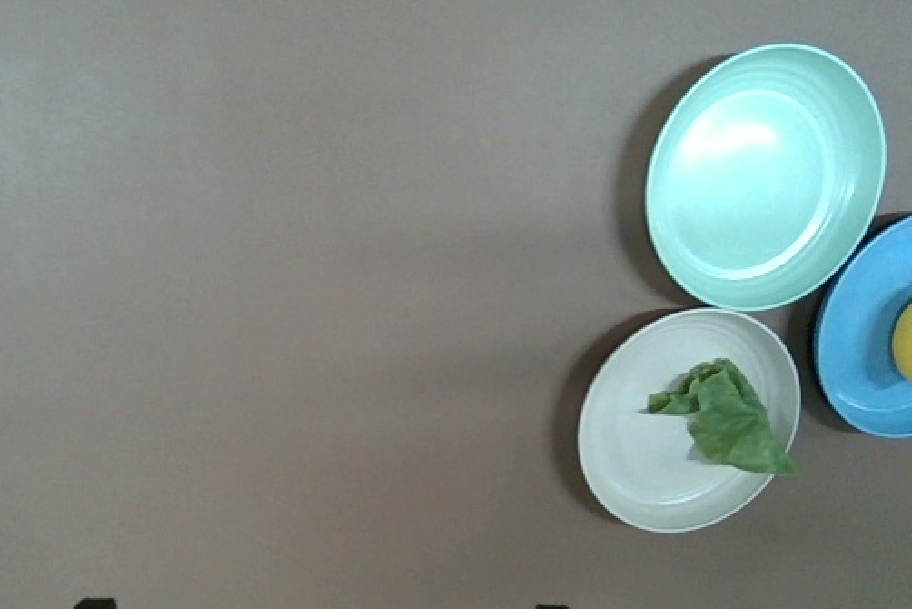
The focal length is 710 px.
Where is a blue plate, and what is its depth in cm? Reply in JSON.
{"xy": [858, 375], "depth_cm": 61.6}
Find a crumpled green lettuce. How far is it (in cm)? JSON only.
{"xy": [722, 417], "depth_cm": 59.1}
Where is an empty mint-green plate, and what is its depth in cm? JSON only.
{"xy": [765, 177], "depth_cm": 55.4}
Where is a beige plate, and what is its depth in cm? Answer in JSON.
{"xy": [633, 460], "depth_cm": 60.8}
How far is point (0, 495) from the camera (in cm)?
54.6
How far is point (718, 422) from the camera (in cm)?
59.4
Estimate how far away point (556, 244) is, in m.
0.552
